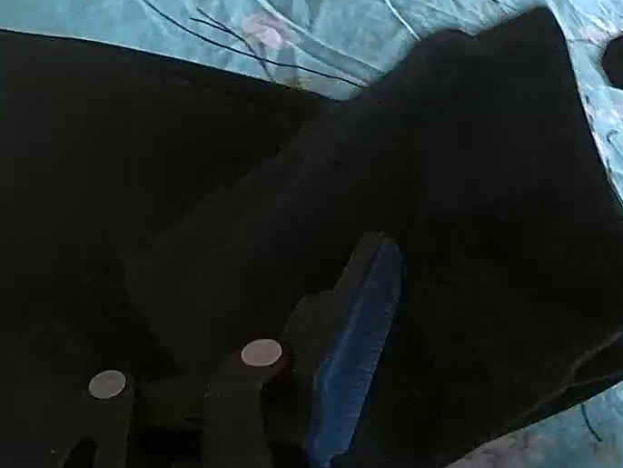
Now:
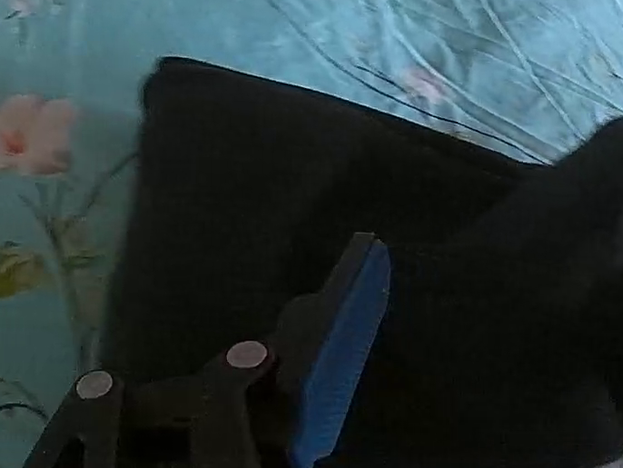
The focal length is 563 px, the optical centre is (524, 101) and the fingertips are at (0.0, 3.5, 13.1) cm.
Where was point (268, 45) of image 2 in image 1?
[98, 9]
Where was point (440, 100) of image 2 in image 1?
[282, 44]
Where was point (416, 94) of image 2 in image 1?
[255, 41]
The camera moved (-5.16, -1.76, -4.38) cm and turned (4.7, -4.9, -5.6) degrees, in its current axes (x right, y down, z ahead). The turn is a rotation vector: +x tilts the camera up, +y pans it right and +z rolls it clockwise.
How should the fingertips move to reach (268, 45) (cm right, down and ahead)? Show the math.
Match in image 1: (98, 9)
Lens distortion: too large to triangulate
Depth ~ 29.3 cm
Right of the camera ~ -14.5 cm
Down from the camera ~ -3.1 cm
From the fingertips = (right, down, depth) - fingertips = (-14.5, -3.1, 29.3) - (0.0, 3.5, 13.1) = (-14.5, -6.6, 16.2) cm
Between the fingers? no
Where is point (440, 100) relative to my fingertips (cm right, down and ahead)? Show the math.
Match in image 1: (282, 44)
Lens distortion: too large to triangulate
Depth ~ 33.0 cm
Right of the camera = (x - centre x) * depth / focal length = (440 - 524) * 33.0 / 563 = -4.9 cm
Down from the camera = (y - centre y) * depth / focal length = (100 - 101) * 33.0 / 563 = -0.1 cm
From the fingertips = (right, down, depth) - fingertips = (-4.9, -0.1, 33.0) - (0.0, 3.5, 13.1) = (-4.9, -3.6, 19.9) cm
Between the fingers? no
